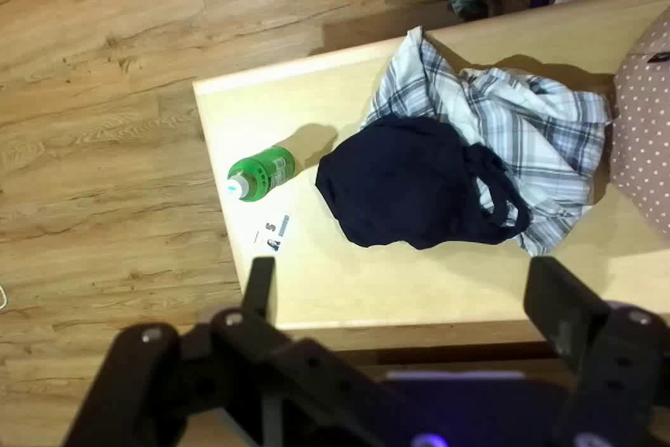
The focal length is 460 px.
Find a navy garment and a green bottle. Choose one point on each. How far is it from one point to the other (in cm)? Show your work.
Navy garment: pixel (403, 184), depth ≈ 73.1 cm
Green bottle: pixel (264, 171), depth ≈ 68.7 cm
Gap across the image ≈ 21.5 cm
Depth gap = 73.1 − 68.7 = 4.4 cm
Straight-line distance = √(gap across the image² + depth gap²) = √(21.5² + 4.4²) = 21.9 cm
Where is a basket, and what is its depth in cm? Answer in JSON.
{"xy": [669, 145], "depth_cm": 55.7}
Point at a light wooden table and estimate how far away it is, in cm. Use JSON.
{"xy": [340, 272], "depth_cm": 86.9}
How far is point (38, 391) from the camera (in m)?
1.874
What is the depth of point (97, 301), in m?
1.633
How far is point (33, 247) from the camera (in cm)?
163.1
